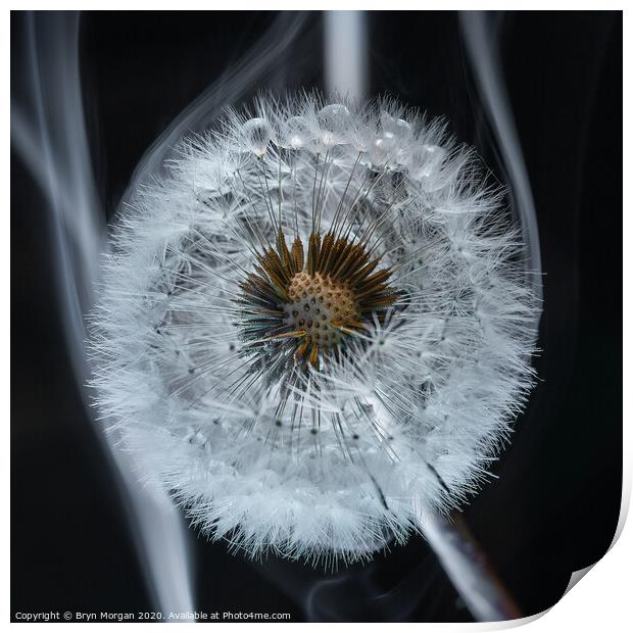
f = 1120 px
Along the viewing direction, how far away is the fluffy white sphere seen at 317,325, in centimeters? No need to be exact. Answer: about 11 cm
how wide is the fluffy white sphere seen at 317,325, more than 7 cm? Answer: nope
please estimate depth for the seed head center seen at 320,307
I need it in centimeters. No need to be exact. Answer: about 11 cm
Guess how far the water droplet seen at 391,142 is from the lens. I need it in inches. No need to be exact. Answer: about 4 in
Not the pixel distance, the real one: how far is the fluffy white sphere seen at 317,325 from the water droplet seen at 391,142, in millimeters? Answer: about 19 mm
